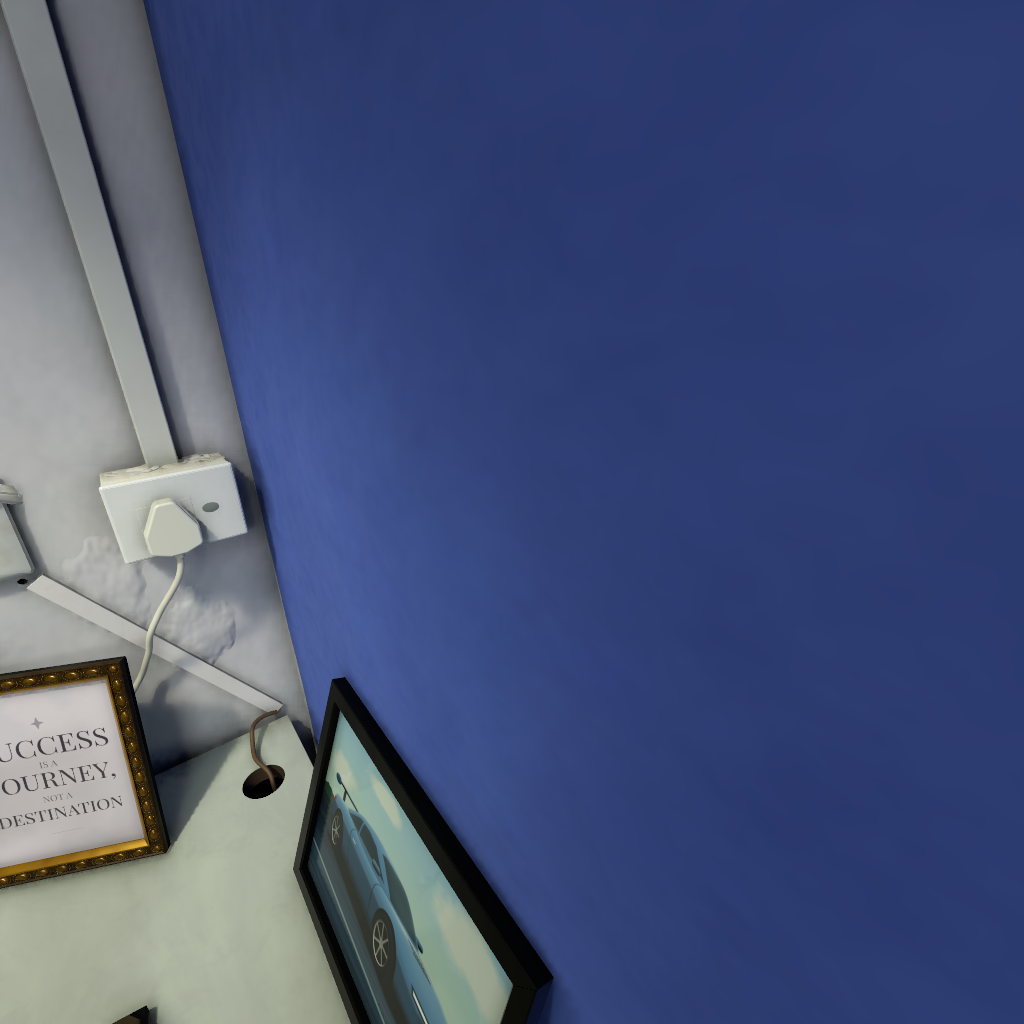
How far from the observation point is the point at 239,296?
490mm

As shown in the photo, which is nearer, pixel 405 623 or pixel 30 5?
pixel 405 623

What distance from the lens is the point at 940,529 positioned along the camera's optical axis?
0.101 metres

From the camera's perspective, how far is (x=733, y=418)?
0.129 metres

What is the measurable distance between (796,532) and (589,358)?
3.07 inches

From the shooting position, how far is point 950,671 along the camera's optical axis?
106 millimetres

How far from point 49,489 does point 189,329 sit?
0.227 m

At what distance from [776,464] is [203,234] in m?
0.632

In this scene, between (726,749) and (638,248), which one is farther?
(726,749)

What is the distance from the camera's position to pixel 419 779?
0.431 metres

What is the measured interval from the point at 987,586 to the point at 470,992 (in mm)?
430

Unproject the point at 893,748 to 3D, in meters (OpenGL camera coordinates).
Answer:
(0.087, -0.054, -0.119)

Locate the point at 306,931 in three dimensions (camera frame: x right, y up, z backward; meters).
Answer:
(-0.212, -0.433, -0.538)

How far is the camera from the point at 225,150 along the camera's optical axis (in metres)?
0.405

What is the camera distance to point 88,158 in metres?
0.483

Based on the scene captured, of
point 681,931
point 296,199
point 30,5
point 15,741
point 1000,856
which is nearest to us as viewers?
point 1000,856

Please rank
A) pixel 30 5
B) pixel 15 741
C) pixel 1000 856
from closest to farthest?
pixel 1000 856 < pixel 30 5 < pixel 15 741

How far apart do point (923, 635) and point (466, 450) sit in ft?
0.568

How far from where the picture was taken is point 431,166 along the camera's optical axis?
0.657 ft

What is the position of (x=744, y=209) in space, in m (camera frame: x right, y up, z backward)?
(0.051, 0.066, -0.114)

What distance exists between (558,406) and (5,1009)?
75.9cm

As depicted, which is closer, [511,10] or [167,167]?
[511,10]

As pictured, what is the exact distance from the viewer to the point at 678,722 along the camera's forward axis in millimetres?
172
